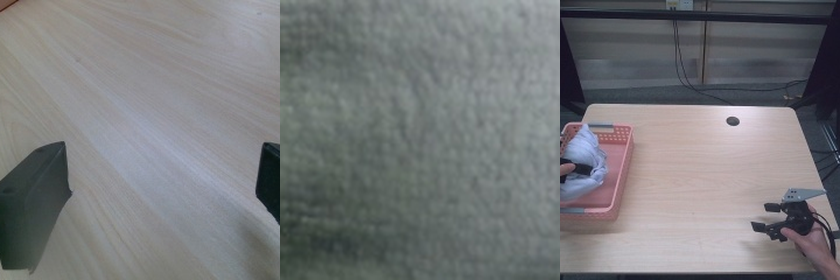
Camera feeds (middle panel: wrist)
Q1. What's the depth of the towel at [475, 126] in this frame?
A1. Maybe 2.1 inches.

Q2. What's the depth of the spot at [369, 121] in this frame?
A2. Maybe 2.1 inches.

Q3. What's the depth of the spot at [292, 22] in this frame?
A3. Maybe 2.1 inches.

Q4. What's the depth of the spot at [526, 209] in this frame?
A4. Maybe 2.2 inches.

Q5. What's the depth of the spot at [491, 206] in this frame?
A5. Maybe 2.2 inches.

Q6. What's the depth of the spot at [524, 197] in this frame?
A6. Maybe 2.2 inches.

